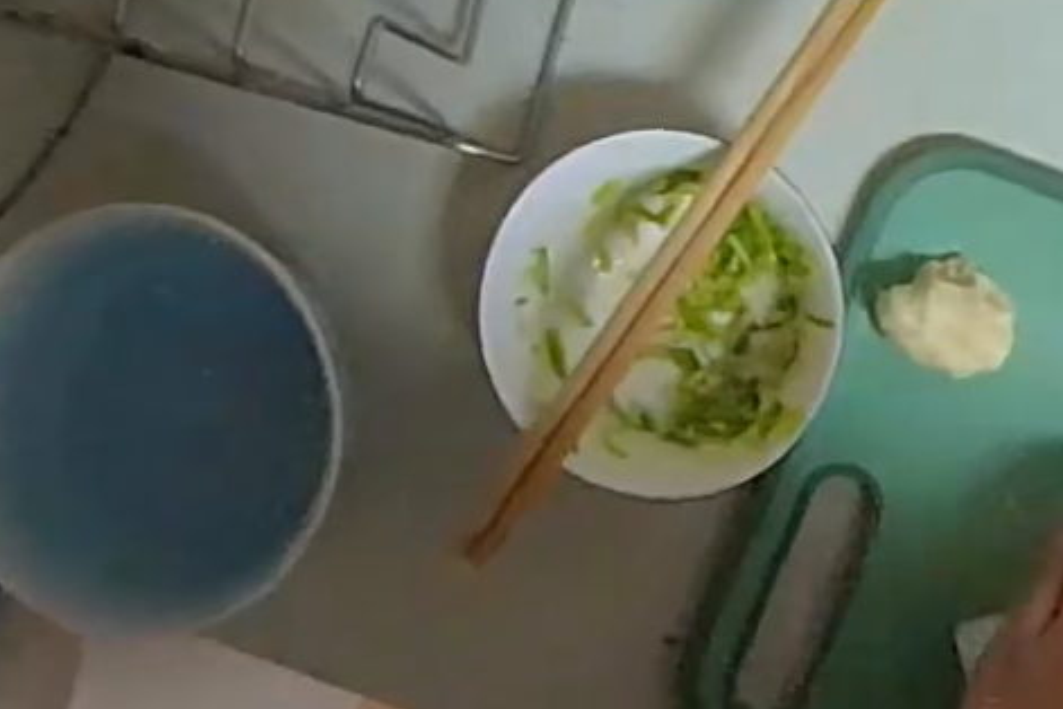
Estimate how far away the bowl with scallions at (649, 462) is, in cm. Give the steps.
Edges: (661, 128), (661, 500)
Physical size: about 13.4 cm
Size in pixels = 500 - 128 = 372 px
Focal length: about 1280 px
Distance from the camera = focal length * physical size / size in pixels = 1280 * 13.4 / 372 = 46.1 cm
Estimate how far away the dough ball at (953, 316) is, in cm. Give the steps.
Edges: (873, 316), (1015, 316)
Physical size: about 5.1 cm
Size in pixels = 1015 - 873 = 142 px
Distance from the camera = focal length * physical size / size in pixels = 1280 * 5.1 / 142 = 46.0 cm
